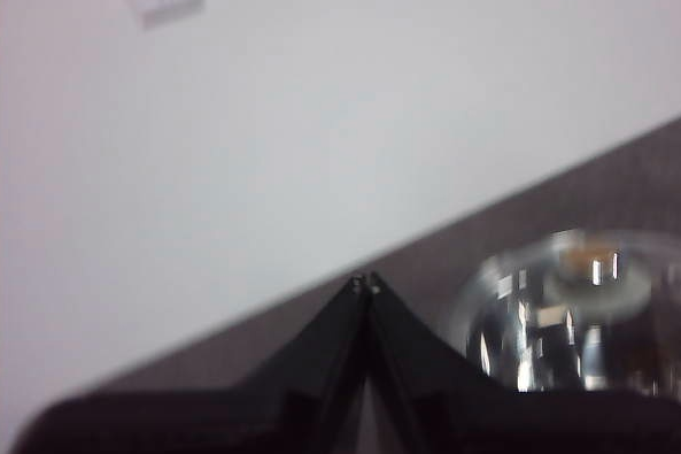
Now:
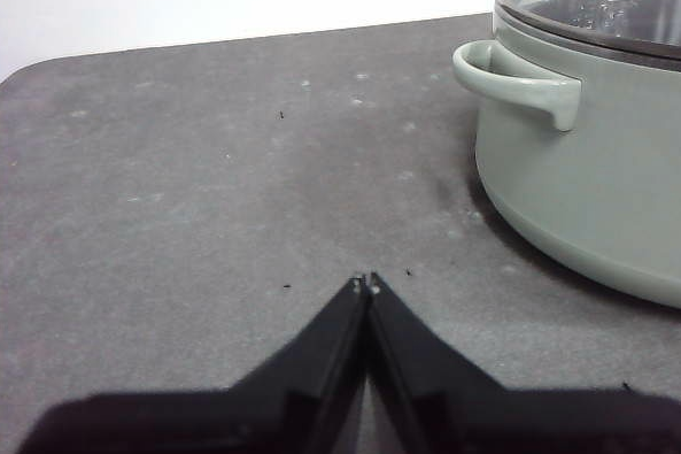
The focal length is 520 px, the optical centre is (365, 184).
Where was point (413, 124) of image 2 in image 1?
hidden
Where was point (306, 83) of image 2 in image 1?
hidden
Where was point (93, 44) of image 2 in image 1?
[83, 384]
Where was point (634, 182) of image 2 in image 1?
out of view
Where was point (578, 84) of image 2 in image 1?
out of view
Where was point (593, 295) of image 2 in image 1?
out of view
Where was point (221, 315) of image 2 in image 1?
out of view
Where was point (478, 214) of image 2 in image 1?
out of view
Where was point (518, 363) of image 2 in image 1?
out of view
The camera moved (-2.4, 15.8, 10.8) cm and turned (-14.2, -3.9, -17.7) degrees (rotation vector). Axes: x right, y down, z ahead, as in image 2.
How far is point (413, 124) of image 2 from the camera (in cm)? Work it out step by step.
Same point in image 1: hidden, so can't triangulate
Depth by eye ≈ 47.4 cm
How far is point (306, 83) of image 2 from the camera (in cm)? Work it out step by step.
Same point in image 1: hidden, so can't triangulate
Depth by eye ≈ 57.6 cm
